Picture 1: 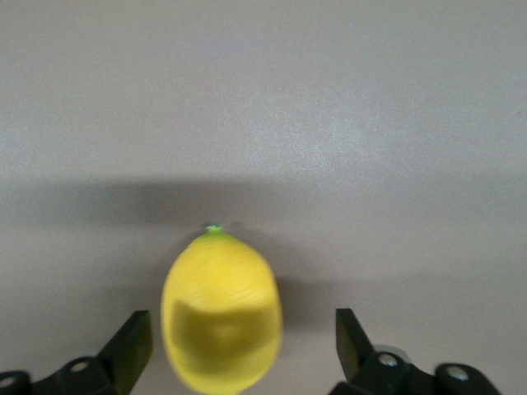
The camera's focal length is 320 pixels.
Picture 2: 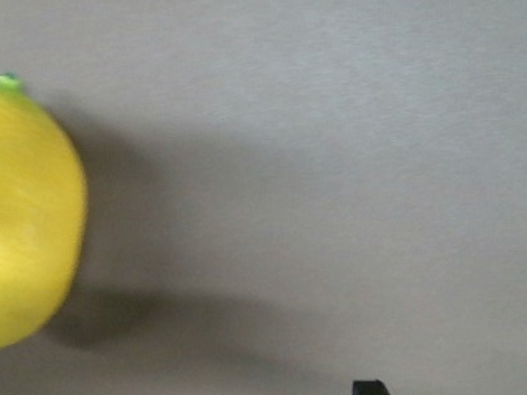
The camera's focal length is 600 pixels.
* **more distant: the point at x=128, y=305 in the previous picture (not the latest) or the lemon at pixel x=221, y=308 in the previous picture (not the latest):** The point at x=128, y=305 in the previous picture (not the latest)
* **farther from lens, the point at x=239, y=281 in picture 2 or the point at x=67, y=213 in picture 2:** The point at x=239, y=281 in picture 2
